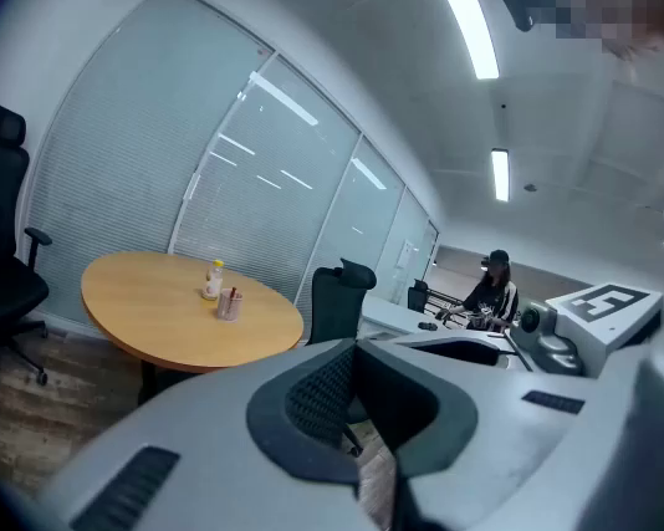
Estimate how far from the lens the pen at pixel [231, 295] is. I need it in m.
0.66 metres
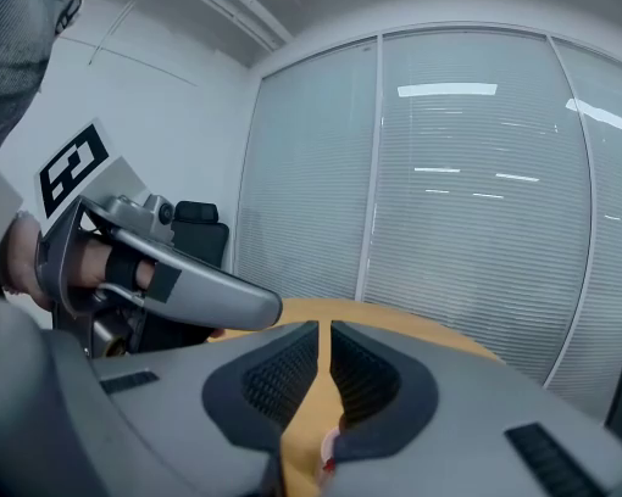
Estimate how far from the lens the point at [264, 200] is. I need it in m.
1.28 metres
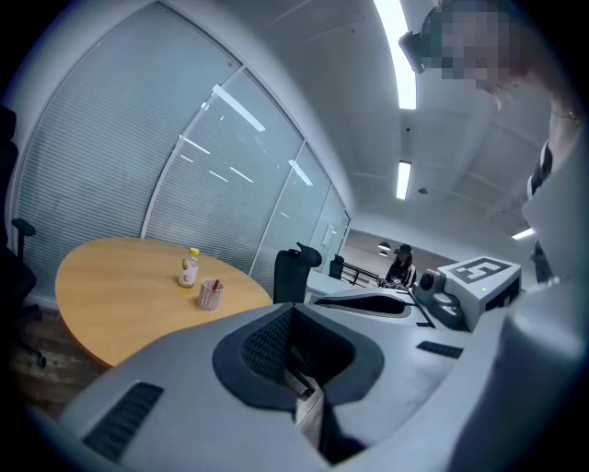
Estimate how far from the lens the point at [314, 149] is. I need it in m.
1.80 metres
